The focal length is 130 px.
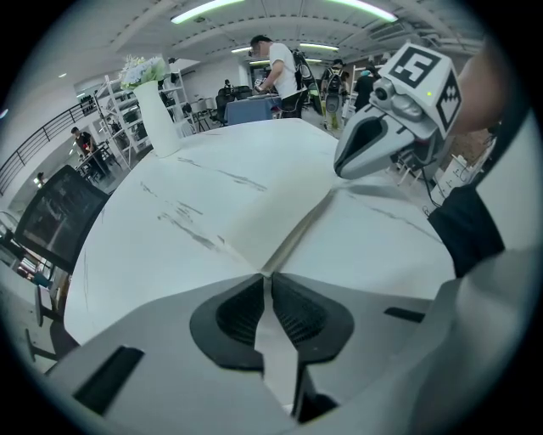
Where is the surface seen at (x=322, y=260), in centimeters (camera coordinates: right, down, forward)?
(5.5, 4.9, 12.3)

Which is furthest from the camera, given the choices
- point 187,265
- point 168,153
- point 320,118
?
point 320,118

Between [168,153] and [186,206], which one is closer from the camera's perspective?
[186,206]

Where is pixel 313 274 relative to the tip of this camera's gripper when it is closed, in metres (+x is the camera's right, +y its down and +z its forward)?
(0.035, 0.007, 0.004)

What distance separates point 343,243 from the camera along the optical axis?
5.19 inches

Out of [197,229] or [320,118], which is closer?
[197,229]

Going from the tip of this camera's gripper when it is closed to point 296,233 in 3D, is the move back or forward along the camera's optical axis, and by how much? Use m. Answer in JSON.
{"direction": "forward", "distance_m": 0.032}

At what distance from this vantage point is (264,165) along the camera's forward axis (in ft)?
0.78

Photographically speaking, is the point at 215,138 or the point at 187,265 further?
the point at 215,138

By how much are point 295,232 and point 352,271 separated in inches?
2.92

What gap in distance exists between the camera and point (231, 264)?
4.88 inches

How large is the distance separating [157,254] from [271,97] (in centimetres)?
182.0

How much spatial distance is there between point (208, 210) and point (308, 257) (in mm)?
146

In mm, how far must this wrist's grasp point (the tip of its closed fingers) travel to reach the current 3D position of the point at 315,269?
38

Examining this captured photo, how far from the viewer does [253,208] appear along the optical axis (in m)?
0.17

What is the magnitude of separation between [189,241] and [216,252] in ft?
0.14

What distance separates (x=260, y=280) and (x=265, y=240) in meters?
0.05

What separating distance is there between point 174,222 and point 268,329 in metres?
0.18

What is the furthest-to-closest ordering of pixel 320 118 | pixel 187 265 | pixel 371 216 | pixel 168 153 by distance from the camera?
pixel 320 118 → pixel 168 153 → pixel 371 216 → pixel 187 265

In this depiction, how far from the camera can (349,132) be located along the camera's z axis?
13.8cm

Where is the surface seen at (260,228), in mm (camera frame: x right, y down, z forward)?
(-10, 18, 149)

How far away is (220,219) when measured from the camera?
161 millimetres

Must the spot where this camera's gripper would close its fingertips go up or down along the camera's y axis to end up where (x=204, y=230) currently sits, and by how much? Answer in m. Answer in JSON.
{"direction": "up", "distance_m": 0.031}

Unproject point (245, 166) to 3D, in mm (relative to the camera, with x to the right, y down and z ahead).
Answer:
(-47, -91, 239)

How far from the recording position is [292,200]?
0.568 ft

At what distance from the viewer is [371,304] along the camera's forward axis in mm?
96

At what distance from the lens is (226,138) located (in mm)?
361
